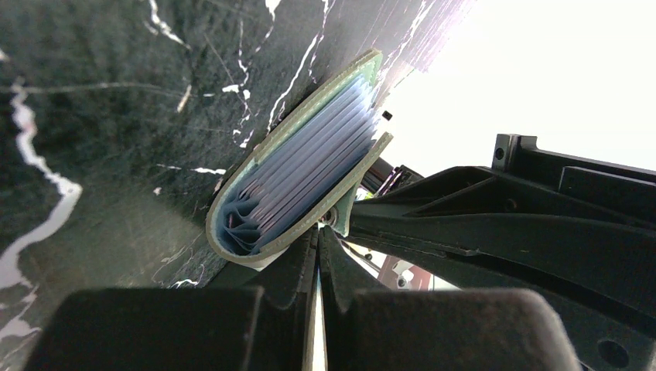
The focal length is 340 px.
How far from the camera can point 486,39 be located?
0.631 m

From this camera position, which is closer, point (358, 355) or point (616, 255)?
point (358, 355)

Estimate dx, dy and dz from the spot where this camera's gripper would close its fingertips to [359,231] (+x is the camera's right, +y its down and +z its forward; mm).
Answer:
(19, 2, 3)

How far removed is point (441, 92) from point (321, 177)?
0.686 metres

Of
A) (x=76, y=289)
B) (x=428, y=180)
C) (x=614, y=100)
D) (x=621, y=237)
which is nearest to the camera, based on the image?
(x=76, y=289)

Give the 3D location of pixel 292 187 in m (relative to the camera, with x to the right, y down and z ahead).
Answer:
(-0.009, 0.000, 0.109)

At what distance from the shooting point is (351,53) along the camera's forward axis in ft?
0.387

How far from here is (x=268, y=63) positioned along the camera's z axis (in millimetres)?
70

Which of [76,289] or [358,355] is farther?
[76,289]

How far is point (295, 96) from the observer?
9.8 cm

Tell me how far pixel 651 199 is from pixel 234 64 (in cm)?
12.9

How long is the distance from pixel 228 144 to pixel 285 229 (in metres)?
0.041

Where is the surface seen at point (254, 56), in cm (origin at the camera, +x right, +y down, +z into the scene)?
(-1.3, -2.5, 6.3)

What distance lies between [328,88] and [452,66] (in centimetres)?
67.1

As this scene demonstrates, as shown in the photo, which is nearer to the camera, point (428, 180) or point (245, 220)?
point (245, 220)

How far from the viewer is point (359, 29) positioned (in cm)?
10.7

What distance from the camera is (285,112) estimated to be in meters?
0.100

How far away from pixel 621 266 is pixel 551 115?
66.8 centimetres

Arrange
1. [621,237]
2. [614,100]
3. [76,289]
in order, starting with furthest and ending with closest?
[614,100], [621,237], [76,289]

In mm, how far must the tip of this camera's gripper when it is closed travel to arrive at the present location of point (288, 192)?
45

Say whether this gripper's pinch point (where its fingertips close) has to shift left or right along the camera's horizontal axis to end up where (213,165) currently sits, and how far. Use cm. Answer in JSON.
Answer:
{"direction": "left", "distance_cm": 2.4}

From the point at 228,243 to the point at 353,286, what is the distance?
0.044m

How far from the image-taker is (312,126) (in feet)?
0.358

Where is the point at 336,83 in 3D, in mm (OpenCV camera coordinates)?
(5, -34, 107)

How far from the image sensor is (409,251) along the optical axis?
142 mm

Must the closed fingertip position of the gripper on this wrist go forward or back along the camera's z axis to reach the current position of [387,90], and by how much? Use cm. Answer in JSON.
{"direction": "forward", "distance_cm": 15.5}

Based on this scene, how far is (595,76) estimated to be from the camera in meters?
0.581
